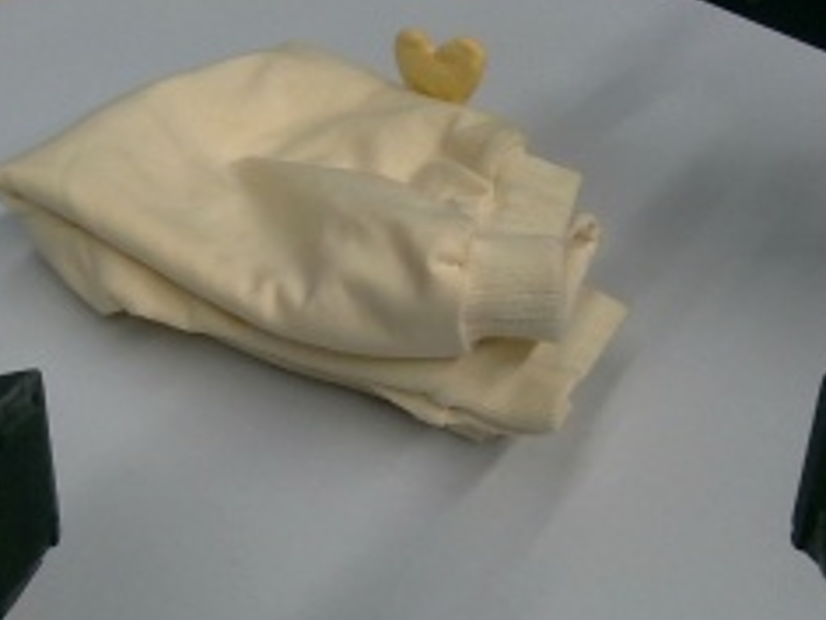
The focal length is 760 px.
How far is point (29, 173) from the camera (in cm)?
25.3
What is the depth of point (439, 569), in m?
0.228
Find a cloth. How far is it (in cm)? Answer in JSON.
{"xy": [309, 215], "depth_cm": 24.2}
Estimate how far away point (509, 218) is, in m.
0.251
